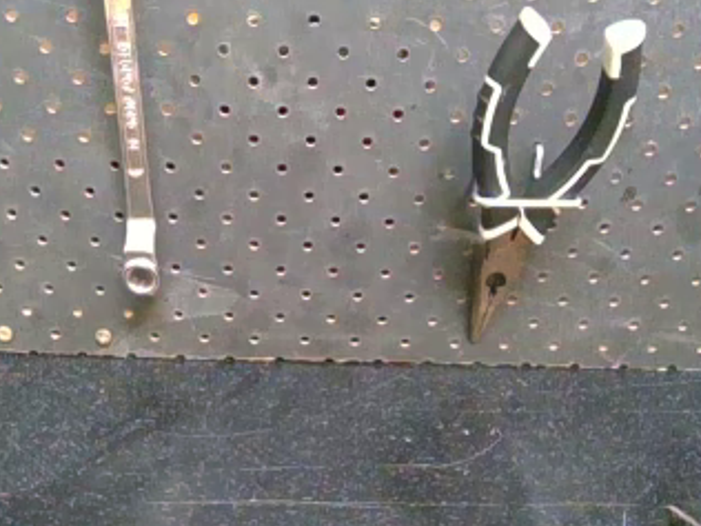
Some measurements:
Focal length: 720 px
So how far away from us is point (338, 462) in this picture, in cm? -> 31.6
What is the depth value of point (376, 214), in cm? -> 34.7
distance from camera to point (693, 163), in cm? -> 34.5
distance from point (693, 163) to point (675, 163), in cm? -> 0.8
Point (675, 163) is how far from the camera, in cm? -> 34.5
